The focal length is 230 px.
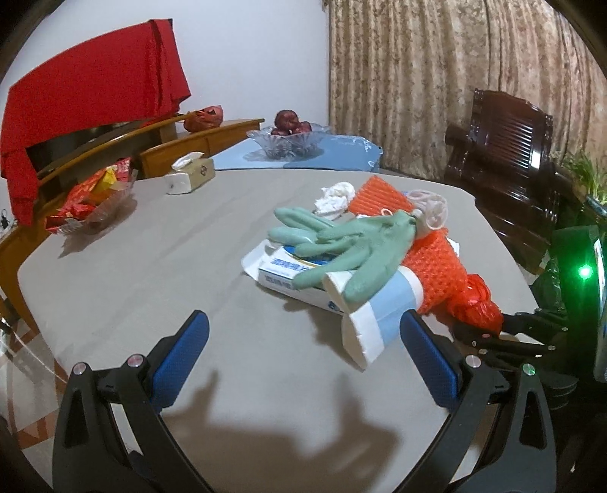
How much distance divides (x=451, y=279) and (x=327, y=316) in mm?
124

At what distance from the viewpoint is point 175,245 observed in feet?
1.063

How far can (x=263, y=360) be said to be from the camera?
17.8cm

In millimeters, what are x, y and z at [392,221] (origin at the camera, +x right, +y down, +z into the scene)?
(82, -26, 209)

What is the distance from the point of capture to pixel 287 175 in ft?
1.782

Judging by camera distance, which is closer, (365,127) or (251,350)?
(251,350)

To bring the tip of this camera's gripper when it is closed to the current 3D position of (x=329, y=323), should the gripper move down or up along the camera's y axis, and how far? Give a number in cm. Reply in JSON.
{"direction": "down", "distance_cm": 3.4}

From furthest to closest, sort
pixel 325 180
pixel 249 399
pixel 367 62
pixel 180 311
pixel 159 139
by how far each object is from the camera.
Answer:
pixel 367 62, pixel 159 139, pixel 325 180, pixel 180 311, pixel 249 399

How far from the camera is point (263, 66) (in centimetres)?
150.5

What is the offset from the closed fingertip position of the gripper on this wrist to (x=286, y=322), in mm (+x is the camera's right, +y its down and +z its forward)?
(-17, 34, 81)

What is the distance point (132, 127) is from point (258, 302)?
4.318 feet

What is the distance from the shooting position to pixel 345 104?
2.120m

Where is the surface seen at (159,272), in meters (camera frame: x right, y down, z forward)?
(-0.198, 0.032, 0.272)

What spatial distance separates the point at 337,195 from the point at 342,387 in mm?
284

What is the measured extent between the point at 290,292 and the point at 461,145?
132.3 cm

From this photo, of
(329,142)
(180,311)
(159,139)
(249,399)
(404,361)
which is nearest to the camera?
(249,399)

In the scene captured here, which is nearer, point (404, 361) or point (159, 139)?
point (404, 361)

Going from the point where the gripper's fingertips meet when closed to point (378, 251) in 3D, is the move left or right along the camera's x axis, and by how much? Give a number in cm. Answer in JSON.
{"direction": "right", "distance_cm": 5.9}

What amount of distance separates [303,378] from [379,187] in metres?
0.247

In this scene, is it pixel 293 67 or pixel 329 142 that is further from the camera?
pixel 293 67

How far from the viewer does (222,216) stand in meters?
0.389

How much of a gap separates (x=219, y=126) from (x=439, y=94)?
71.52 inches

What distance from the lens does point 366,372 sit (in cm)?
16.5

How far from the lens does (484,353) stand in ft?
0.392

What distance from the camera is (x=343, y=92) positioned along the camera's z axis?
206.5 centimetres

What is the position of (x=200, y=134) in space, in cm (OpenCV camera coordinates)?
(-58.9, -64.4, 110.7)

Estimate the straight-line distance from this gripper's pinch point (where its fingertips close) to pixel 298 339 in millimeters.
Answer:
79
